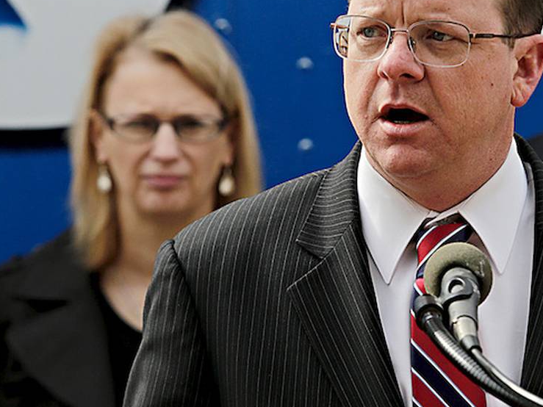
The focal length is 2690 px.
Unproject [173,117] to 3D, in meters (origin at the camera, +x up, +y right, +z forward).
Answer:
(0.23, -0.26, 7.11)

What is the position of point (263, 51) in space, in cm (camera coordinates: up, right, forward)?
(39, -2, 691)

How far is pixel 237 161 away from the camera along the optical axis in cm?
707

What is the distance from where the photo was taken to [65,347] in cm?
700

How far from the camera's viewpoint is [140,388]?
3811 millimetres

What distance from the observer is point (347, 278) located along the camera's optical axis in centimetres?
377

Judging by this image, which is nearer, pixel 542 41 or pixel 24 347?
pixel 542 41

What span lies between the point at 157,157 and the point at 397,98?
3380 mm

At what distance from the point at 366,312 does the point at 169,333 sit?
0.32 metres

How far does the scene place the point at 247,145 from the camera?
7042mm

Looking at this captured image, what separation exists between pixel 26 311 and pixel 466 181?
3.28 metres

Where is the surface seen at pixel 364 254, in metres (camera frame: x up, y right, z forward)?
(-0.07, 0.13, 3.82)

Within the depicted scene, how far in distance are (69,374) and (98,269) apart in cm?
39

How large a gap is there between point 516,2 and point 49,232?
330 centimetres

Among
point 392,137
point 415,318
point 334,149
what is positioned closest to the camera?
point 415,318

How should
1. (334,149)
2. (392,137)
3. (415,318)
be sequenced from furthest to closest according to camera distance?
(334,149) > (392,137) > (415,318)

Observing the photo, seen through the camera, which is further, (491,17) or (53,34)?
(53,34)

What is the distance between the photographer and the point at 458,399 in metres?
3.65

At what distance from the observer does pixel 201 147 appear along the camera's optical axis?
23.2 feet

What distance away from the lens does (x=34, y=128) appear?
276 inches

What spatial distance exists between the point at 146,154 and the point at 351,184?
123 inches

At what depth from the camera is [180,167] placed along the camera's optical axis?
707cm

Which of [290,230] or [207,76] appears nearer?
[290,230]
